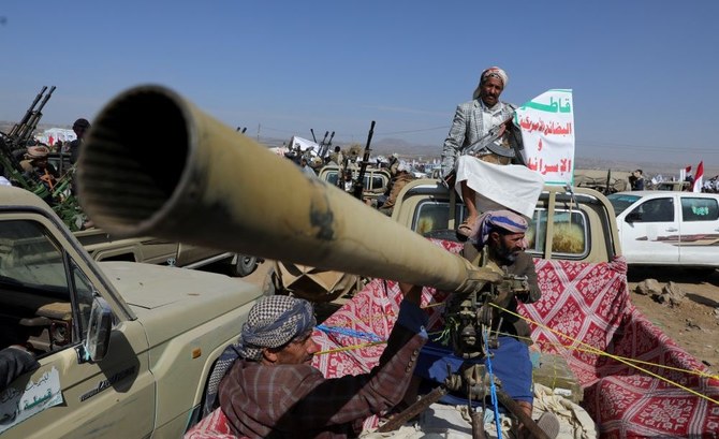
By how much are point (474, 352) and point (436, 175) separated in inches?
525

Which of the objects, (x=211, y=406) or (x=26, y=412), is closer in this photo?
(x=26, y=412)

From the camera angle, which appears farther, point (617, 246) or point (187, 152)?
point (617, 246)

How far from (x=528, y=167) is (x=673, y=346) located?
196cm

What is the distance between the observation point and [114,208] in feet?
2.21

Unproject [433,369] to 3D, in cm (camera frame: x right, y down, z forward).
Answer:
(51, 104, 359)

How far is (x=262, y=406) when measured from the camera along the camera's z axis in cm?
205

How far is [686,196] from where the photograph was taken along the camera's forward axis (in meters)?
10.4

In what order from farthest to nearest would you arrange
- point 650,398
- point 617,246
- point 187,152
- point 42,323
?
point 617,246
point 650,398
point 42,323
point 187,152

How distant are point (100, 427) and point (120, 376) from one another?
0.81 feet

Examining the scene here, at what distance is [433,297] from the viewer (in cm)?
480

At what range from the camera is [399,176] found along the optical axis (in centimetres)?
1452

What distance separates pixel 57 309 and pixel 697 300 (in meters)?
10.1

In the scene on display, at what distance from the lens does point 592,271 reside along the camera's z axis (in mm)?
4617

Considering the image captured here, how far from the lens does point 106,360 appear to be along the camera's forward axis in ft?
7.85

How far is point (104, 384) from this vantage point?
2.38 meters

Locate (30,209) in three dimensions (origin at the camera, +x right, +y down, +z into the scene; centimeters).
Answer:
(-145, -4, 229)

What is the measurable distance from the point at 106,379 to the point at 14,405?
0.46 meters

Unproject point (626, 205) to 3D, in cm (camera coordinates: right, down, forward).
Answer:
(544, -28, 1058)

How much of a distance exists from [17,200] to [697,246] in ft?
36.7

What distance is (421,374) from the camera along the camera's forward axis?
3.61m

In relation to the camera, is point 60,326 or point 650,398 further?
point 650,398

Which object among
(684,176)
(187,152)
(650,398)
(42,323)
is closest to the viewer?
(187,152)
